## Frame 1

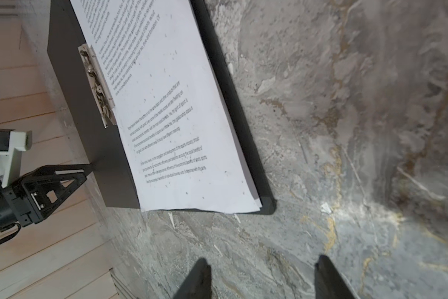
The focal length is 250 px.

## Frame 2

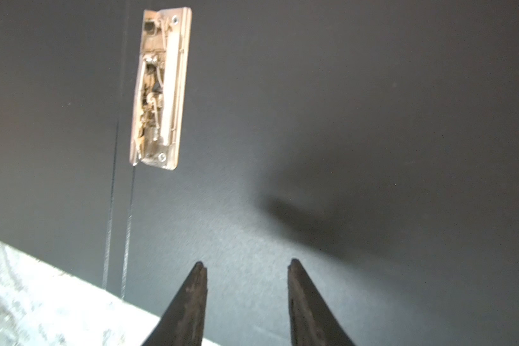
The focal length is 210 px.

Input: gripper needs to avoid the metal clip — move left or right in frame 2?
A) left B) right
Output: B) right
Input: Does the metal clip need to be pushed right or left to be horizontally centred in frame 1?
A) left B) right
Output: B) right
